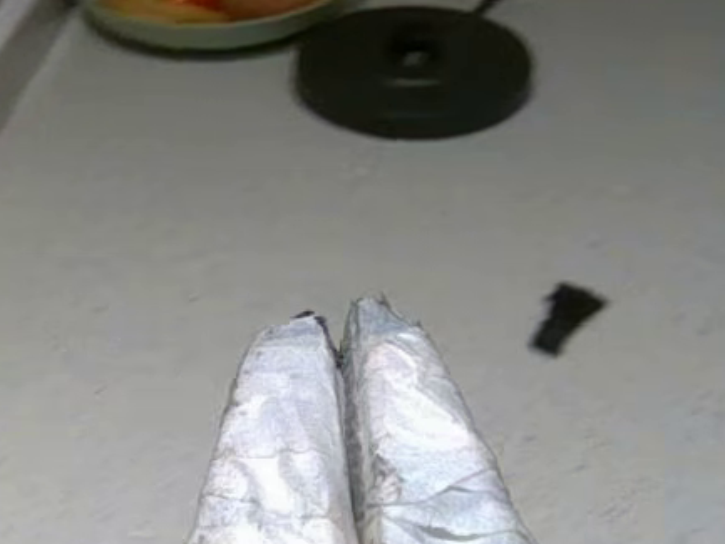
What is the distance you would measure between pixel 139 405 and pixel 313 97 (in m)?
0.253

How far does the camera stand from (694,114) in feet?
2.127

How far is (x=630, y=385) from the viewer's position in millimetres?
470

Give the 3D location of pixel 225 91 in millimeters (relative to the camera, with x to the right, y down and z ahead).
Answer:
(-84, -107, 666)

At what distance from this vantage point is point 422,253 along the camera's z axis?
1.776ft

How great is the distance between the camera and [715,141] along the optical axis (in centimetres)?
62.6

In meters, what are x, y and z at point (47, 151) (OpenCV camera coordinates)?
(-0.177, -0.067, 0.610)

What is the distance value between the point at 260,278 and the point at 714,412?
20.9 cm

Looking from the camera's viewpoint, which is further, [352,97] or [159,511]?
[352,97]

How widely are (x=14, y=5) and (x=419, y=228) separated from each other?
0.974 ft

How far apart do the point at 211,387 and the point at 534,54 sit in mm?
346

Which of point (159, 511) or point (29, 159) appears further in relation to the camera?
point (29, 159)

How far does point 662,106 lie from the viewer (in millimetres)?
655

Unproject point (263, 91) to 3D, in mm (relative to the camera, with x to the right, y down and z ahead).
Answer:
(-61, -106, 666)

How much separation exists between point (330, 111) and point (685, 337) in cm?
24.2

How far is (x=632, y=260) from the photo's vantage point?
541 millimetres

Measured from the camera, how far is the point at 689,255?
54.5 centimetres

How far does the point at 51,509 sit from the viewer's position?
0.407 metres

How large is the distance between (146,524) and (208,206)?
21.1 centimetres

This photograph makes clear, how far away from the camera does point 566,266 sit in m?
0.536
